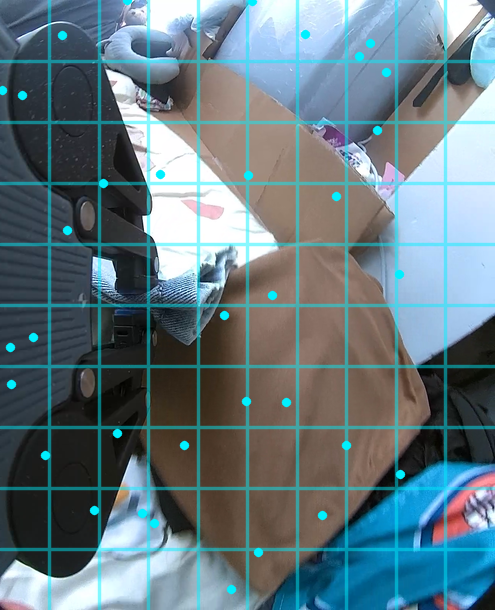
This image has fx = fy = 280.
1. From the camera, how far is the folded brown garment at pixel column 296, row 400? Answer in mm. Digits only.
234
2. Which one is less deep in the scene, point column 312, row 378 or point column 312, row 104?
point column 312, row 378
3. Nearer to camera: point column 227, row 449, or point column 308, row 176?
point column 227, row 449
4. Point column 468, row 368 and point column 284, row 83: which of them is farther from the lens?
point column 284, row 83
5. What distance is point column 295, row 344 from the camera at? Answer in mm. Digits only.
255
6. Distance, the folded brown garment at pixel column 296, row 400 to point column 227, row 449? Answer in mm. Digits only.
74
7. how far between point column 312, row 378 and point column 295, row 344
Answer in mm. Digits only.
35
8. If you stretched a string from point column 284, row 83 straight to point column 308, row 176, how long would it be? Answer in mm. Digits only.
320
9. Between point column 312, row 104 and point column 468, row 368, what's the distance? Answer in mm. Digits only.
699
